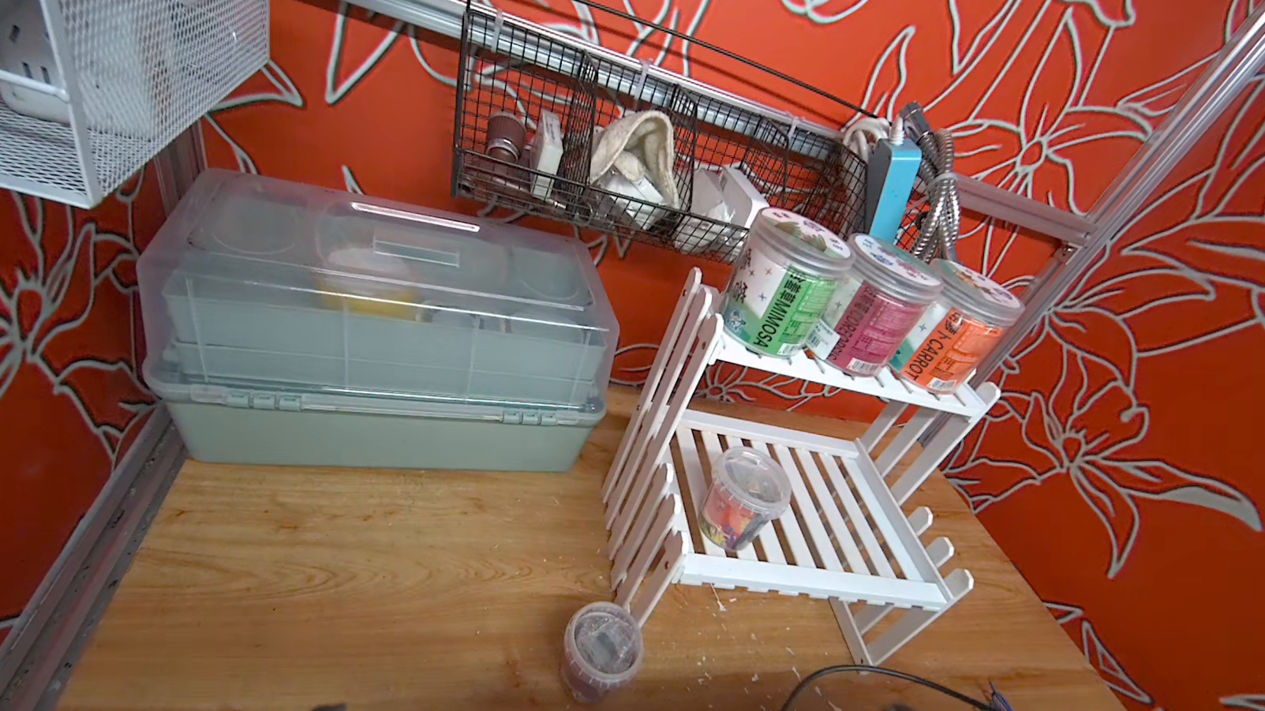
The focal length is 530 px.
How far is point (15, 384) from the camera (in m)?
0.402
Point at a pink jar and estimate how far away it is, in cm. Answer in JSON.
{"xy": [888, 291], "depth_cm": 42.0}
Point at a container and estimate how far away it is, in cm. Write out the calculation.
Position in the image: (793, 268)
Edges: (739, 258), (822, 309)
Size in pixels = √((822 − 739)² + (309 − 258)²) = 97 px
Real size ≈ 7.5 cm
Depth = focal length × real size / size in pixels = 530 × 7.5 / 97 = 41.0 cm
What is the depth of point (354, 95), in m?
0.569
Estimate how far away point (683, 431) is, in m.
0.588
